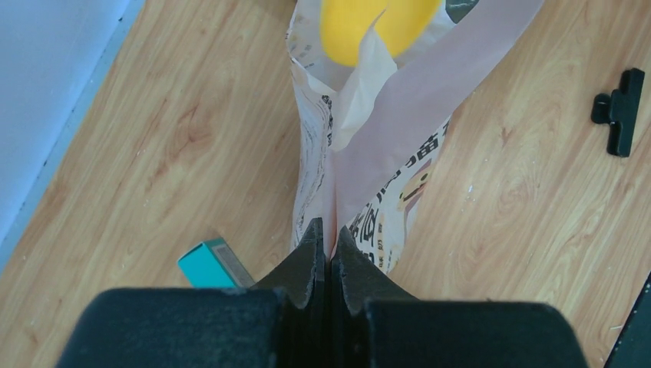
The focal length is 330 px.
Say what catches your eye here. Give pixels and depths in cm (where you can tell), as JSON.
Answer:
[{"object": "yellow scoop", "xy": [380, 27]}, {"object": "black clip", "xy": [621, 108], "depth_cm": 36.7}, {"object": "teal box", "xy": [210, 264], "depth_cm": 36.4}, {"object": "pink-white litter bag", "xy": [384, 153]}]

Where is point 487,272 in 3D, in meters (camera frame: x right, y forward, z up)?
(0.180, 0.381, -0.098)

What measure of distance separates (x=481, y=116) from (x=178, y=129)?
380 millimetres

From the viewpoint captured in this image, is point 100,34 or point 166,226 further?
point 100,34

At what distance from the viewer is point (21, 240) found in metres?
0.44

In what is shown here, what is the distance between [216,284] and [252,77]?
25.7 cm

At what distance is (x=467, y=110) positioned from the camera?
1.297 feet

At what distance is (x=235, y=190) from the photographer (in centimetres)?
41.7

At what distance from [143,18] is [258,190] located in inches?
11.31

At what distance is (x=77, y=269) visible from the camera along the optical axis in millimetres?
431

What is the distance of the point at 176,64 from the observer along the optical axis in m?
0.44

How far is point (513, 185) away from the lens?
1.261 ft

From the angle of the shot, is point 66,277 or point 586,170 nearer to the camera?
point 586,170

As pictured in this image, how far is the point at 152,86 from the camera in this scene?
43.8cm

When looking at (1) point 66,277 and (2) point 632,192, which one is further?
(1) point 66,277

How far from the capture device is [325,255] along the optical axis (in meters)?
0.10

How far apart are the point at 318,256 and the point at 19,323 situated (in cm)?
55.2

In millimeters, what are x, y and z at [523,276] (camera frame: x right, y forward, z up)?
(219, 376, -102)
